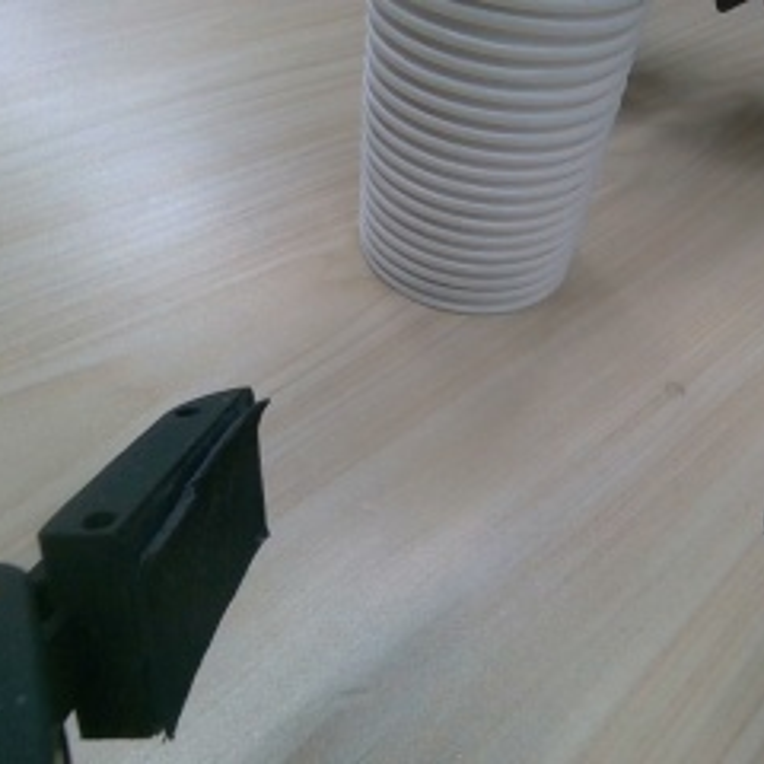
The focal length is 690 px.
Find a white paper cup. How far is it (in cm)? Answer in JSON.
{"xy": [491, 71], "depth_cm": 16.1}
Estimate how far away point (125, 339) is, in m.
0.195
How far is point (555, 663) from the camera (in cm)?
15.1
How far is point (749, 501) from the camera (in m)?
0.185
